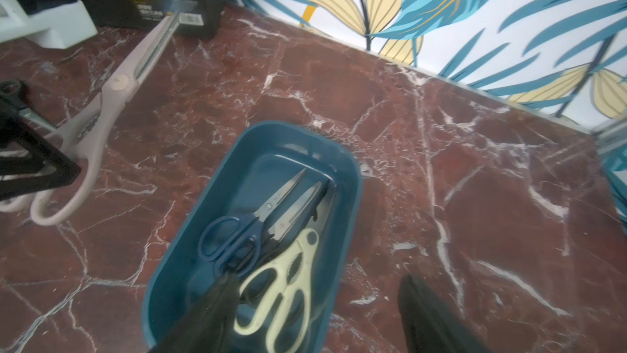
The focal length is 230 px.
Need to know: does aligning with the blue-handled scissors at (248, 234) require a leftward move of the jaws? yes
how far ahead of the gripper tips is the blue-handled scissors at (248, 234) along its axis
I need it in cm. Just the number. 14.3
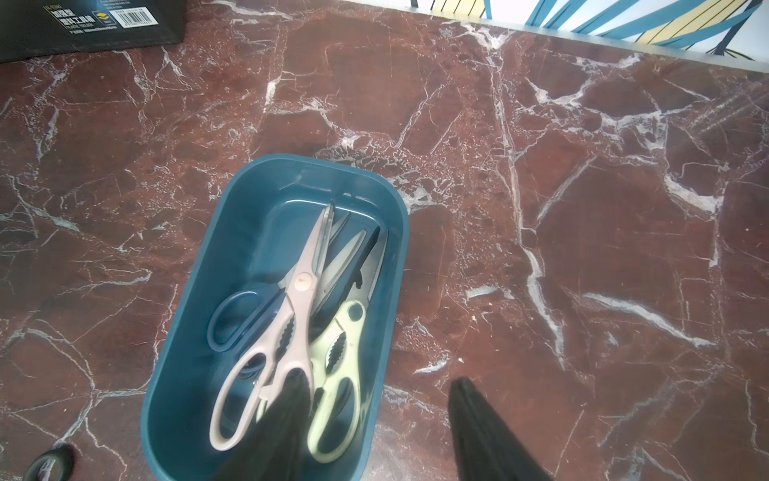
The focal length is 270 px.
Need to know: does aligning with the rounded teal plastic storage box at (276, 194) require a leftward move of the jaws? yes
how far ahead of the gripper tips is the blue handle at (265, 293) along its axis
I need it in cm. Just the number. 14.1
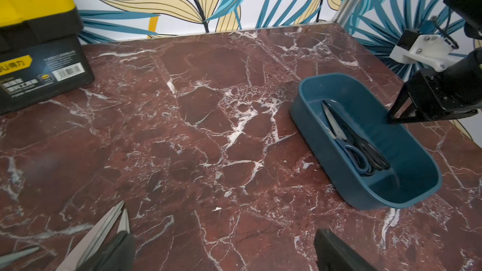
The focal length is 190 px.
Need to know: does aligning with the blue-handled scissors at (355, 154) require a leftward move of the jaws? no
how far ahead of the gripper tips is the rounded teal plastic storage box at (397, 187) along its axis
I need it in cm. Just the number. 19.9
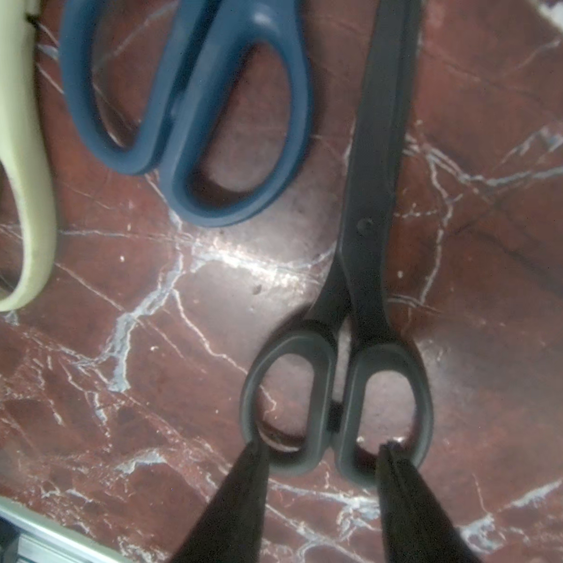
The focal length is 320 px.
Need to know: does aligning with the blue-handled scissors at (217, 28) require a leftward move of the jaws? yes
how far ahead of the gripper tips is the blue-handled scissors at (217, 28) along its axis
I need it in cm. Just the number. 3.0
